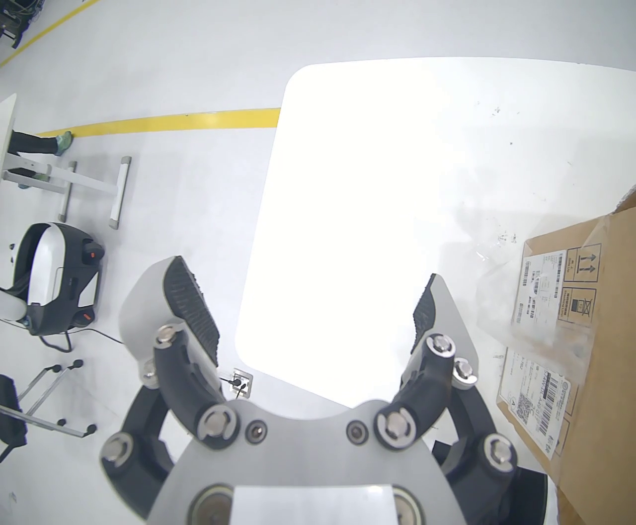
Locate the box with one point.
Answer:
[586,348]

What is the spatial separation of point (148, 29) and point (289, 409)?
2.634 meters

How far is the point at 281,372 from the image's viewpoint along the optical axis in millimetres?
430

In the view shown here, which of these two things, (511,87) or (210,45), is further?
(210,45)

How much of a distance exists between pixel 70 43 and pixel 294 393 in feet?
11.812

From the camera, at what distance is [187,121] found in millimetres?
1362

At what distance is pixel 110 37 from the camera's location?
1702 millimetres

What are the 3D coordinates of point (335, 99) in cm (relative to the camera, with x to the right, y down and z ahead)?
(4.6, -29.7, 41.6)

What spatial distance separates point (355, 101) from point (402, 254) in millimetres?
278

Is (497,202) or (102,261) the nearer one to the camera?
(497,202)

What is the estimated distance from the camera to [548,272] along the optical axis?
24.6 cm

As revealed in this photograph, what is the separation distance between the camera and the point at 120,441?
0.066 meters

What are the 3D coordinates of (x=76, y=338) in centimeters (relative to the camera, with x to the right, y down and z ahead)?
(-167.5, 52.4, 159.4)

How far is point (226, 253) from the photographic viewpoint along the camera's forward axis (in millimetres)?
1220

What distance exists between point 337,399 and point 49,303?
177.4cm

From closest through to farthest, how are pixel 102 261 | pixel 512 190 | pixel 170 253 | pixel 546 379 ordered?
pixel 546 379 < pixel 512 190 < pixel 170 253 < pixel 102 261

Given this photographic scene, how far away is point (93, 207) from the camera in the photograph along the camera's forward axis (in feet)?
5.254

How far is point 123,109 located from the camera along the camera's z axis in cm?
155.9
